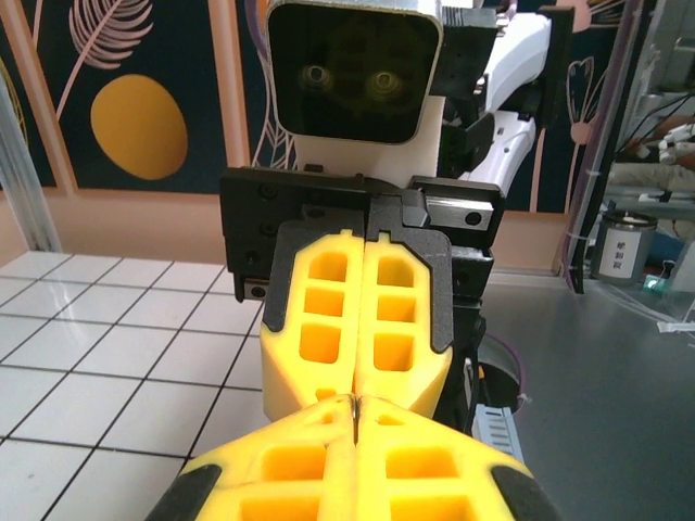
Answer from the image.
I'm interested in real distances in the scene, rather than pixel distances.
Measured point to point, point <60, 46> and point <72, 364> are 52.7 centimetres apart.
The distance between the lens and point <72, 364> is 54.9 centimetres.
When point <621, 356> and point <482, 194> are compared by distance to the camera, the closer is point <482, 194>.
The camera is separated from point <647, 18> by 55.4 centimetres.
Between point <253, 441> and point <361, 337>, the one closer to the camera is point <253, 441>.
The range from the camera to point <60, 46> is 70.4 centimetres.
